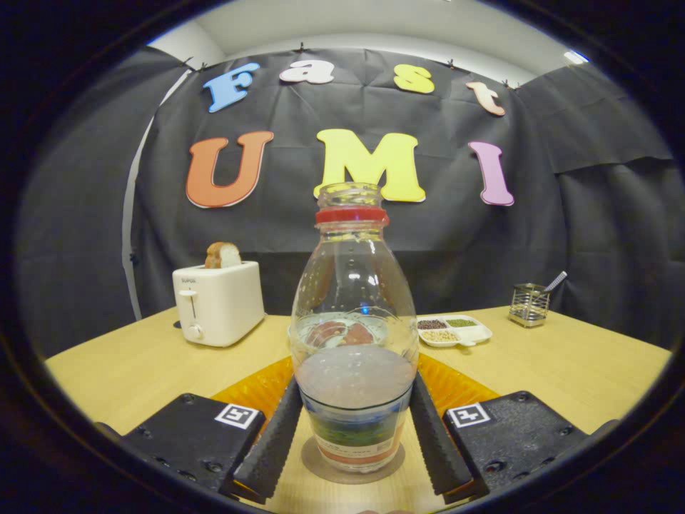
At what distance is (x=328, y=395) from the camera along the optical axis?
0.264 feet

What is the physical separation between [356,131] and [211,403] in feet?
2.76

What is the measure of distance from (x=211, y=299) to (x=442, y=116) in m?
1.01

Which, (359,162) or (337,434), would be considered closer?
(337,434)

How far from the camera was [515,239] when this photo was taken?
0.69 m

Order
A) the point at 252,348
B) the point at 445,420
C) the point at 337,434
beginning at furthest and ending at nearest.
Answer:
1. the point at 252,348
2. the point at 337,434
3. the point at 445,420

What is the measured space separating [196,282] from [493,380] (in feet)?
1.63

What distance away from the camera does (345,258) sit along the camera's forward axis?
0.298 ft

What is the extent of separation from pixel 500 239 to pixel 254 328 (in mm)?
830

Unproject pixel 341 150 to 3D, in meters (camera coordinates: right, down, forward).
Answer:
(-0.008, -0.389, 0.677)

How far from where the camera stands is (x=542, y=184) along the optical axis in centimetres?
70.7

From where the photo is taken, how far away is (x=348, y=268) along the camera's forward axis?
0.09m

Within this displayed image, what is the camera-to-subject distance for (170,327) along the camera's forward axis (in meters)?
0.44

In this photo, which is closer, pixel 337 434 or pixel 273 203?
pixel 337 434

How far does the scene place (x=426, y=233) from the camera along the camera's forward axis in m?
0.67

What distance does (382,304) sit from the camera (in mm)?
86

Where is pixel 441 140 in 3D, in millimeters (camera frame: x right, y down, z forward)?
(351, -491, 698)

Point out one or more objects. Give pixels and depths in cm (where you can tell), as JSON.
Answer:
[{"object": "clear bottle", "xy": [354, 300]}, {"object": "white toaster", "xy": [218, 303], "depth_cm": 36.2}, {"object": "flat orange coaster", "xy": [255, 389], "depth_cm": 9.2}, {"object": "wire holder", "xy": [529, 305]}, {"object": "wooden table", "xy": [576, 364]}]
